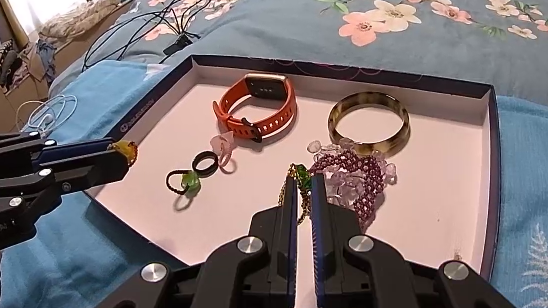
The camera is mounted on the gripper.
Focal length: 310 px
would the orange watch at pixel column 259, row 85 be more than 5 cm across
(Y/N)
=> Y.
Can you tell me which is farther away, the tray at pixel column 440, row 212 or the orange watch at pixel column 259, row 85?
=> The orange watch.
